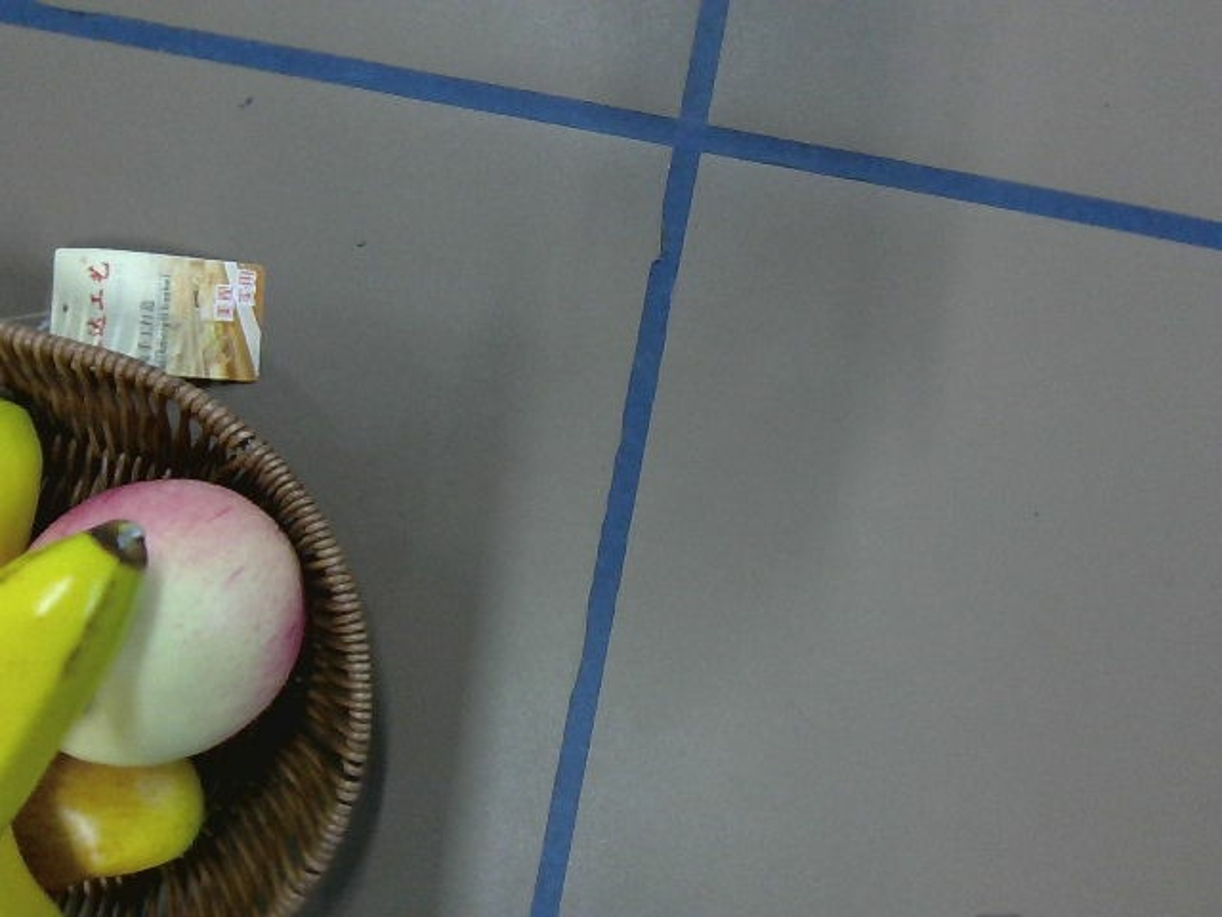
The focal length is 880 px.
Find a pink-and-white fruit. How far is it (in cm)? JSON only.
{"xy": [210, 650], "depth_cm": 24.5}
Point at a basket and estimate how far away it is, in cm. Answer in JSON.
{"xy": [117, 421], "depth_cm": 29.9}
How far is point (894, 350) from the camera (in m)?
0.323
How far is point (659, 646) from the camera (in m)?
0.326
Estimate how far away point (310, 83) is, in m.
0.318
